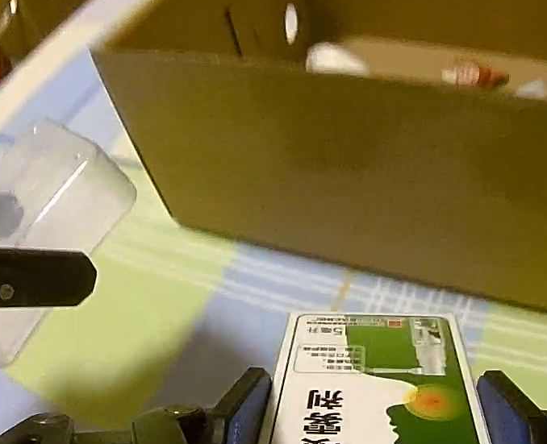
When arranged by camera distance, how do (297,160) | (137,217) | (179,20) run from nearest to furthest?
(297,160) < (179,20) < (137,217)

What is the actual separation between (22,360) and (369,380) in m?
0.265

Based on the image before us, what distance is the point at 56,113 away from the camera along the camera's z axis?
0.496 m

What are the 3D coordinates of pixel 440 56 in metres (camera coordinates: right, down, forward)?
(0.119, -0.122, 0.418)

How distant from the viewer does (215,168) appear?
0.302m

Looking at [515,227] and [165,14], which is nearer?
[515,227]

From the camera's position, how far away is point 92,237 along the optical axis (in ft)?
0.671

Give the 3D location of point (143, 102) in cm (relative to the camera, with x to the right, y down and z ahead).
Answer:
(-6.5, -5.8, 28.8)

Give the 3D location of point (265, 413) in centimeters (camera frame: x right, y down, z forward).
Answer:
(-0.2, 3.8, 11.7)

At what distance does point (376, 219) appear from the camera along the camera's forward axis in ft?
0.890

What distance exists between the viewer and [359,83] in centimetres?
21.5

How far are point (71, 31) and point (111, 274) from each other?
0.358 metres

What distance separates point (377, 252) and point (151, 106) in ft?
0.431

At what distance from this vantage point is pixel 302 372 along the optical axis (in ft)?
0.421

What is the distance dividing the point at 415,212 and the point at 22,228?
0.159 metres

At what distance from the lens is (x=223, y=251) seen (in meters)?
0.348

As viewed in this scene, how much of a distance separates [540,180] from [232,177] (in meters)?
0.151

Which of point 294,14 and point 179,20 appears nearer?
point 179,20

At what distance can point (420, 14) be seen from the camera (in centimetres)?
41.2

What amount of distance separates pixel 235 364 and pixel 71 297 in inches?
5.06

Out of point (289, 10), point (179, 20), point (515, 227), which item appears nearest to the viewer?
point (515, 227)

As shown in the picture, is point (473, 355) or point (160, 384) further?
point (160, 384)

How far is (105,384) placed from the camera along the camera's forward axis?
0.304 metres
